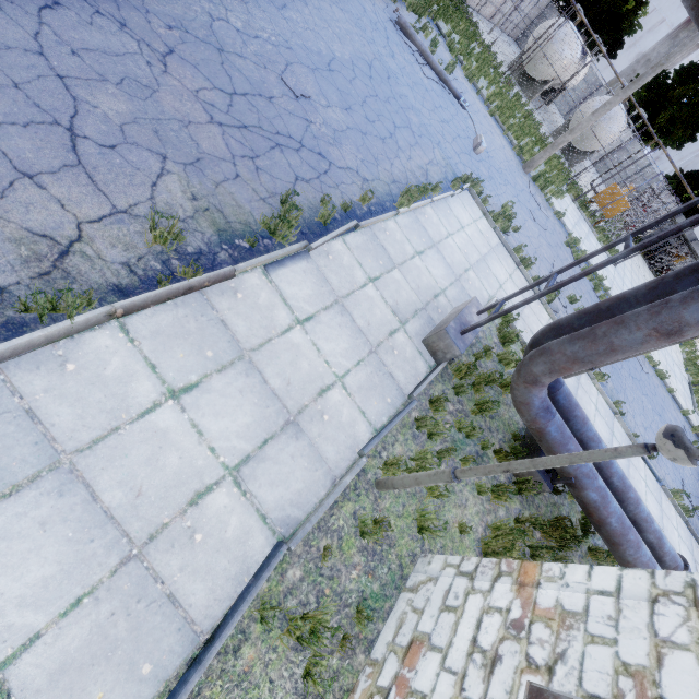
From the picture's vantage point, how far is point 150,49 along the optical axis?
5297 mm

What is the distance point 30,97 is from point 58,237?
1831 millimetres

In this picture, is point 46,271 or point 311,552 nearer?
point 46,271

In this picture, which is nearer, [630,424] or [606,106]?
[630,424]

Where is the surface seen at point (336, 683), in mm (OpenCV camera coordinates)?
(-130, 3453, 3617)

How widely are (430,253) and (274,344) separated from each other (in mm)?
5095

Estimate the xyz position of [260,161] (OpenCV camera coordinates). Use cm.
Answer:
(-149, -316, 586)

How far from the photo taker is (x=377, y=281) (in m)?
6.58

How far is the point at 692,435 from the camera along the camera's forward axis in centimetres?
1792

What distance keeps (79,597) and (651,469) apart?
15.5 meters

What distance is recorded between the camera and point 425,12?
1617 centimetres

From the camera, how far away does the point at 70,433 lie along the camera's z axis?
307 centimetres

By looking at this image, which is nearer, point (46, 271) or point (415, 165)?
point (46, 271)

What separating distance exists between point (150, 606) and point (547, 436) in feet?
20.0

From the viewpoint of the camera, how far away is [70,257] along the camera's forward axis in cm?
359

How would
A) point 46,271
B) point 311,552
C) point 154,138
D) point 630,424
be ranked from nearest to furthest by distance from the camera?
point 46,271 < point 311,552 < point 154,138 < point 630,424

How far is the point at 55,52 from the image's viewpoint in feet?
14.2

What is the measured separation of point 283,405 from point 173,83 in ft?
17.0

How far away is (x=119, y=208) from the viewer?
13.4 feet

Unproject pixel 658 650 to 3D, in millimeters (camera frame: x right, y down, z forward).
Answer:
(2205, 2151, 2498)

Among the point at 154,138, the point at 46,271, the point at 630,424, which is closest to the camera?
the point at 46,271

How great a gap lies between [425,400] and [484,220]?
25.5 feet

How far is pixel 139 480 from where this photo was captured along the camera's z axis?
3246 mm
